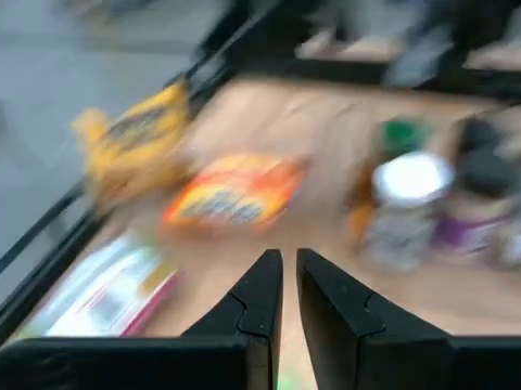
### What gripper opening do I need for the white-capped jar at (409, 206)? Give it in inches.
1.8 in

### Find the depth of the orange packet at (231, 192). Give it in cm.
36.2 cm

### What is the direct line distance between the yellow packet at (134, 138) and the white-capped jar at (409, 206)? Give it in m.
0.288 m

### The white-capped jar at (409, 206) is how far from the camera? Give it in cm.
27.2 cm

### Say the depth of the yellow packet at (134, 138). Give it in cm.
38.8 cm

